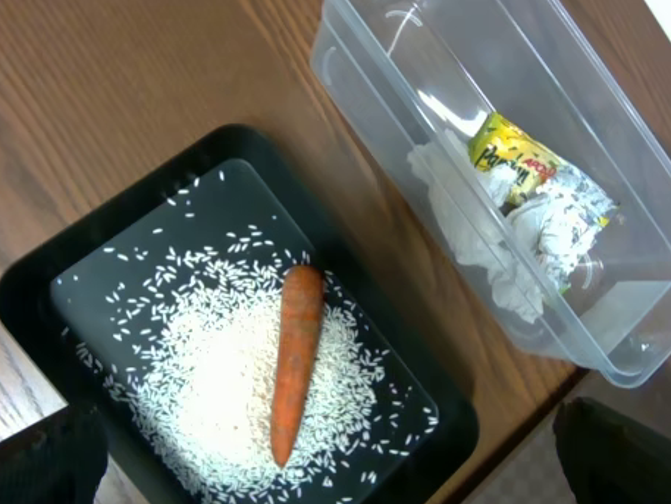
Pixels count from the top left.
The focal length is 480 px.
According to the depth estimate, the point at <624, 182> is 0.345 m from the camera.
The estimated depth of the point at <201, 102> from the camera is 0.339 m.
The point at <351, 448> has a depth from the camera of 0.333 m.
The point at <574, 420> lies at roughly 0.089 m from the camera.
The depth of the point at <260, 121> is 0.348 m.
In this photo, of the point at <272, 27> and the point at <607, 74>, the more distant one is the point at <272, 27>.
